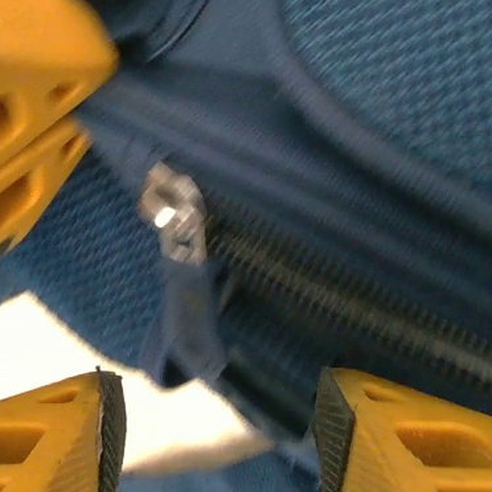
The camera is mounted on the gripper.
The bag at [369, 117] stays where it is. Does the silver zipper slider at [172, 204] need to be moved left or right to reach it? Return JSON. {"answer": "right"}
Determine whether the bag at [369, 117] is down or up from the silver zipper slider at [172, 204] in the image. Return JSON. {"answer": "up"}
